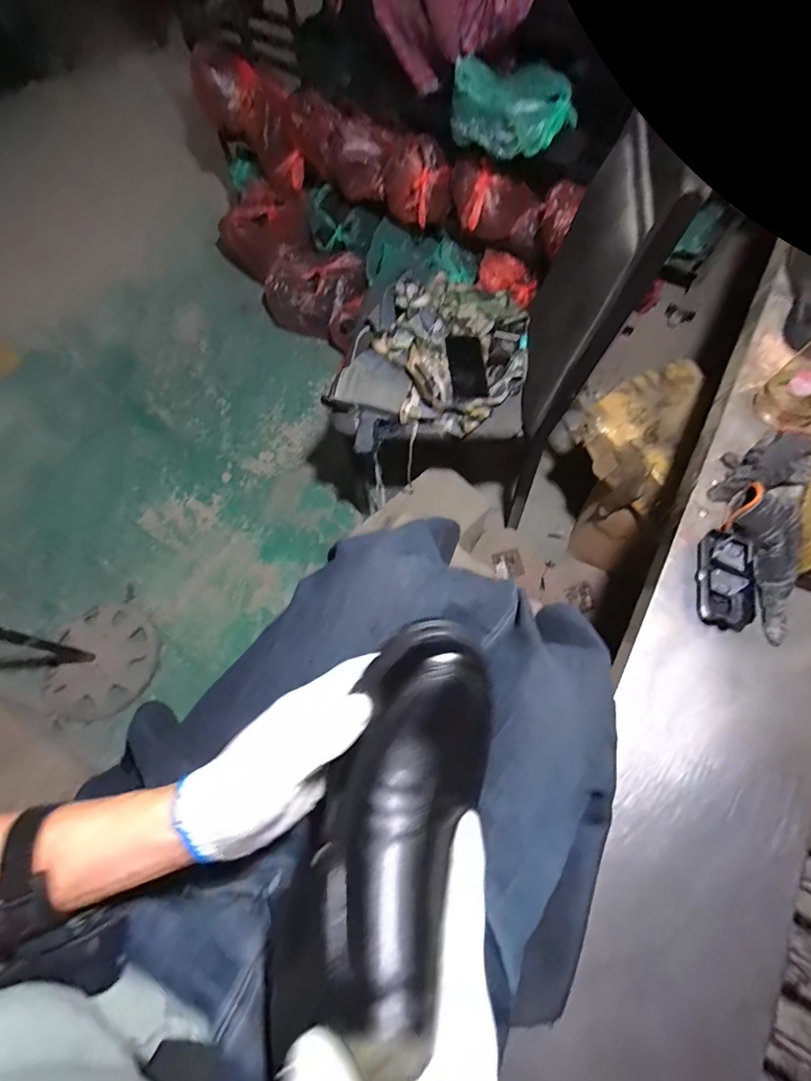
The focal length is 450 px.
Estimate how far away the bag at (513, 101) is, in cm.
102.5
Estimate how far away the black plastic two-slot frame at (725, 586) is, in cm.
52.9
